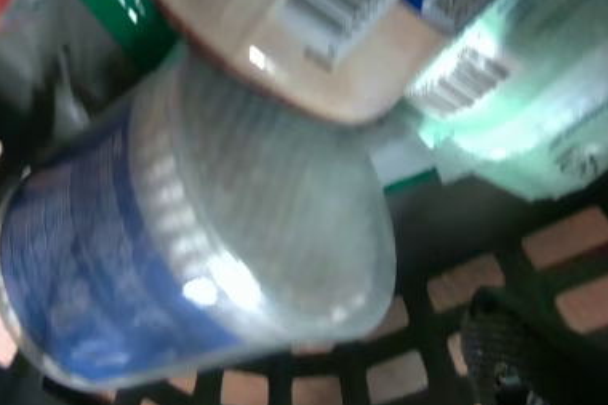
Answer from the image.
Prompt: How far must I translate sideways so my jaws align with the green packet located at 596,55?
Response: 8.9 centimetres right to line up with the green packet located at 596,55.

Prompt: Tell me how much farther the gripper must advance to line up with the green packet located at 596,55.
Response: It's 4.8 centimetres.

